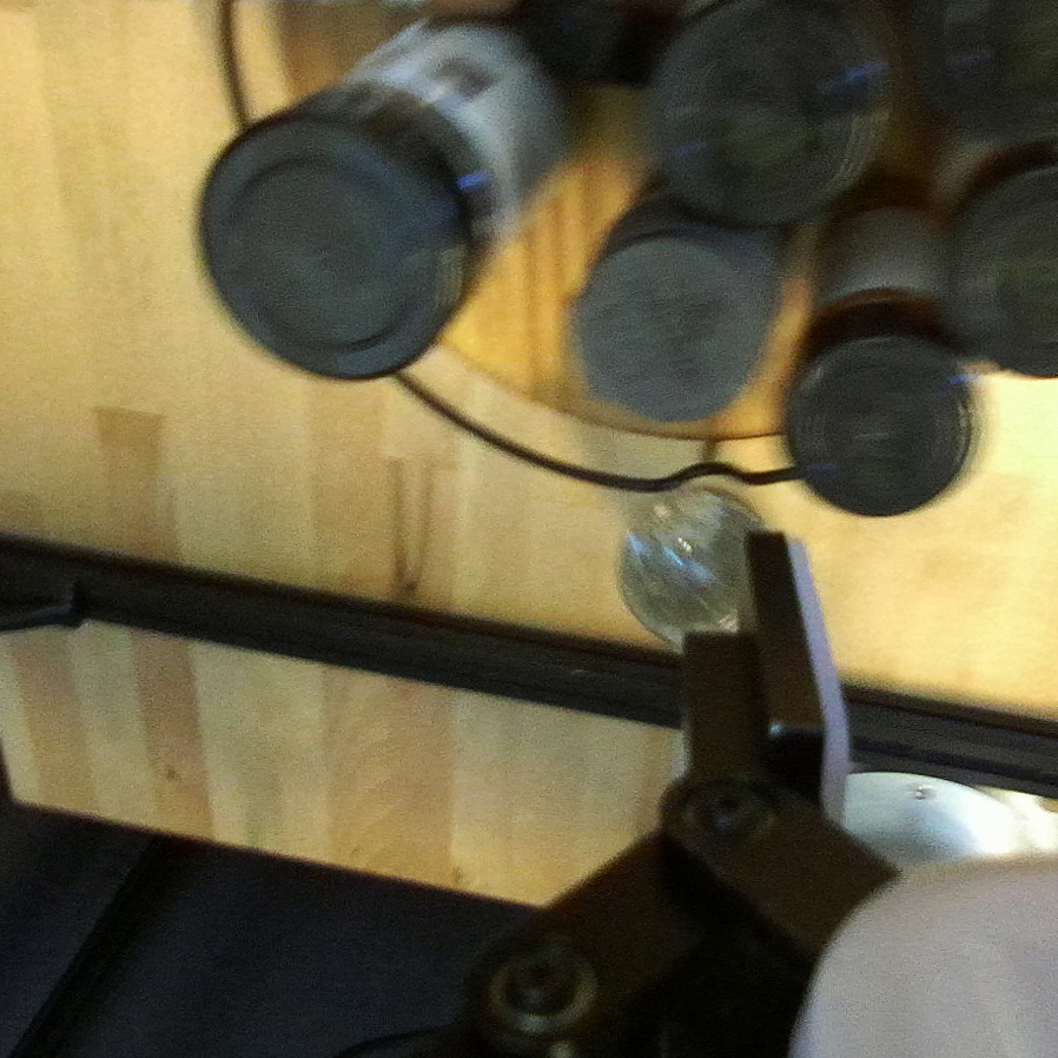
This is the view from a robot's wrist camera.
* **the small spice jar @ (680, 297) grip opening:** 0.04 m.
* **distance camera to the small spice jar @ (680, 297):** 0.25 m.
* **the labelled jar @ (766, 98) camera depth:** 0.23 m.
